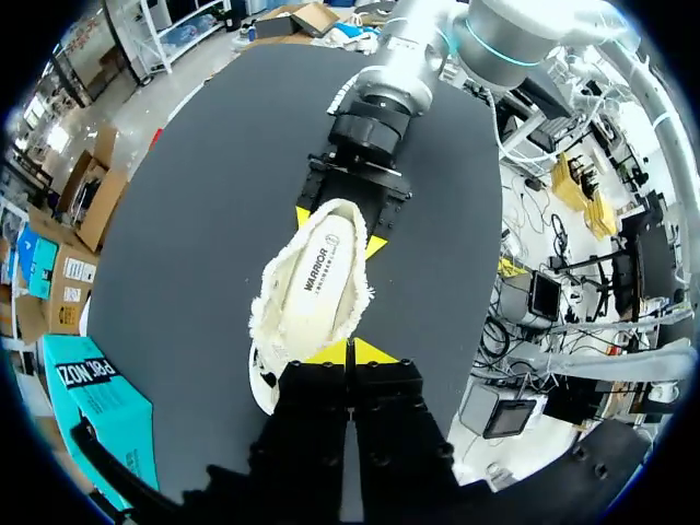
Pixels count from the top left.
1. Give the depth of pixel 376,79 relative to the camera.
~20.7 centimetres
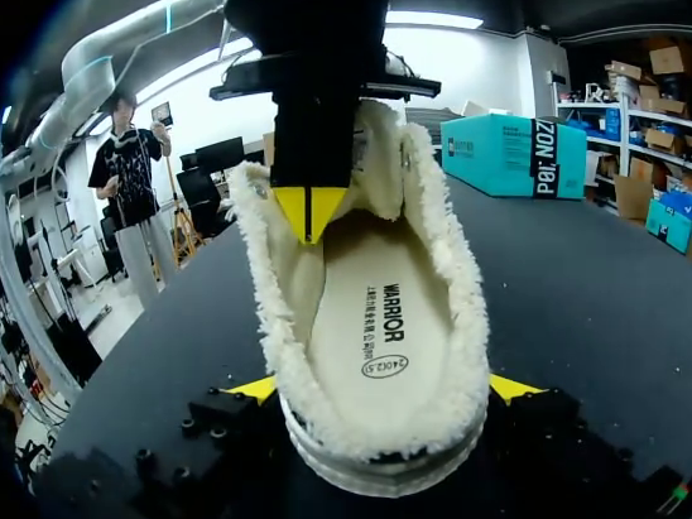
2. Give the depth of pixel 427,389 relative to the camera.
~7.0 centimetres
